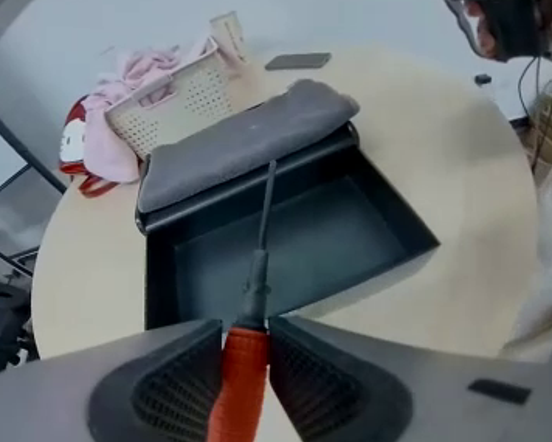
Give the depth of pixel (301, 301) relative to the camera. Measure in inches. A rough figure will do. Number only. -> 8
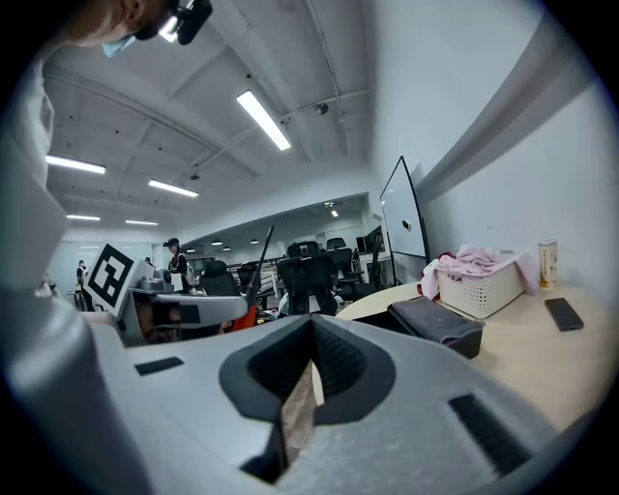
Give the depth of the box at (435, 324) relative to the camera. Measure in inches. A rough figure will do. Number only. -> 9
